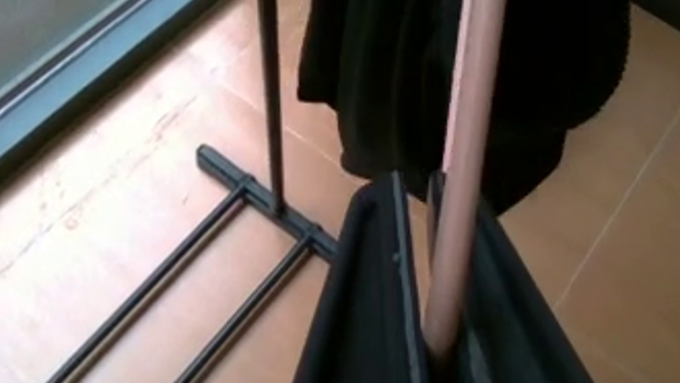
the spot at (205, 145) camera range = 1.4 m
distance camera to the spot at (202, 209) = 1.4 m
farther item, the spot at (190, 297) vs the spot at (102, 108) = The spot at (102, 108)
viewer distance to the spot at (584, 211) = 1.3 m
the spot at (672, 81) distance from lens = 1.5 m
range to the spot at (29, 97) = 1.4 m
